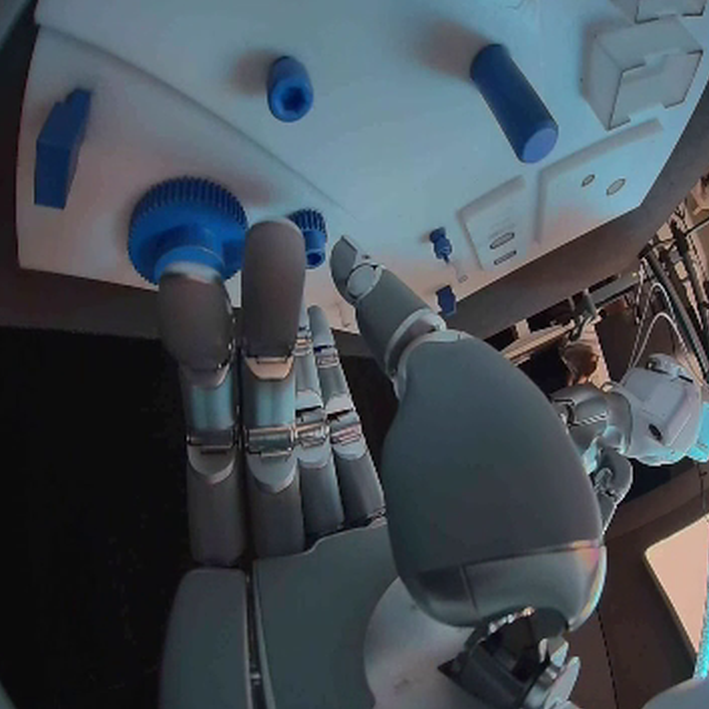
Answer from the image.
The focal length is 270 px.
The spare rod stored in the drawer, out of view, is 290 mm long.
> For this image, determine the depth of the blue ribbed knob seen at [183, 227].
Looks like 10.6 centimeters.
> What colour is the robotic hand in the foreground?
Mostly grey
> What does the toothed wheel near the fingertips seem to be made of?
It seems to be made of plastic.
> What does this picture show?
A robotic hand reaches toward a pale board fitted with various parts, with another robotic hand visible in the background.
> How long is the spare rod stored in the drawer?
290 mm
